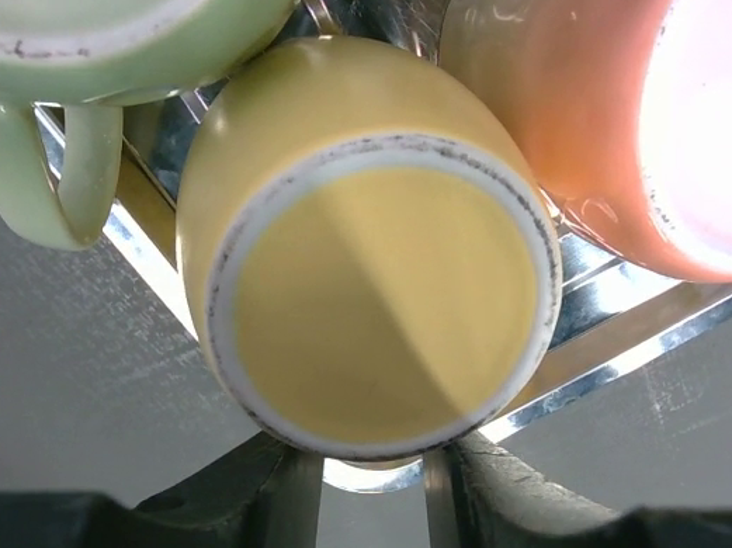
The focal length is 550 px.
> For a person standing where the camera is and facing the same way, which hand, right or left, is farther from the pink mug seen at (656,108)?
Left
> Which way does the pink mug seen at (656,108) slide in the picture if it's pulled toward the yellow mug seen at (368,256), left or right?
Left
